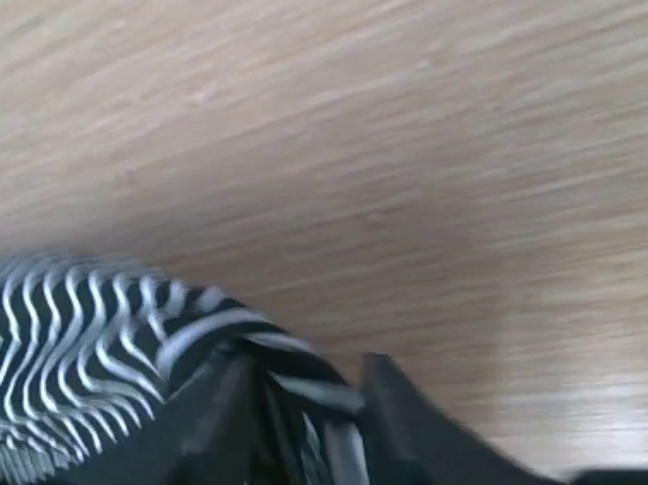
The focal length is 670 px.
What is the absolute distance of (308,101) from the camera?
26.7 cm

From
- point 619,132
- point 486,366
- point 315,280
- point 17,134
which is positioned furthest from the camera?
point 17,134

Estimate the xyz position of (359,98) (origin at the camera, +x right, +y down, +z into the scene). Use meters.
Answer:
(0.013, -0.054, 0.255)

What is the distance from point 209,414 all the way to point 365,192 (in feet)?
0.544

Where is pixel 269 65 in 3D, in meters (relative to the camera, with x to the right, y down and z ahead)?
(-0.022, -0.071, 0.275)

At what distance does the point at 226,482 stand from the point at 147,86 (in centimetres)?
24.6

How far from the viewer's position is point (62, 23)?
33.5 cm

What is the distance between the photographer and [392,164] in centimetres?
25.0

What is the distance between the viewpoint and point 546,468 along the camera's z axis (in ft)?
0.749

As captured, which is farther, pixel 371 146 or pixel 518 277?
pixel 371 146

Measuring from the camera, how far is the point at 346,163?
260mm

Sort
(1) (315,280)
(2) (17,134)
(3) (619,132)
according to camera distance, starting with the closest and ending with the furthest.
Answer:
(3) (619,132) < (1) (315,280) < (2) (17,134)

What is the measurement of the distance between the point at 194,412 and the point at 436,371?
15.9cm

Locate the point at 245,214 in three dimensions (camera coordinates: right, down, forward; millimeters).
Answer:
(-33, -12, 286)

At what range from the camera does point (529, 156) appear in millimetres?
225

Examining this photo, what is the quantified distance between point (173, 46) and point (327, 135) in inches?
3.50

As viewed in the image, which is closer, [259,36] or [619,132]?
[619,132]

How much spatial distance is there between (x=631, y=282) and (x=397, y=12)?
123 millimetres

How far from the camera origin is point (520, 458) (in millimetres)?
233

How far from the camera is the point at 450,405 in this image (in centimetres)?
24.5

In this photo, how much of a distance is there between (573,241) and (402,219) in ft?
0.201

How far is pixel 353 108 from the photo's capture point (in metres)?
0.257

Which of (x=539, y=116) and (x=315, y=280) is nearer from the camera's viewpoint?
(x=539, y=116)
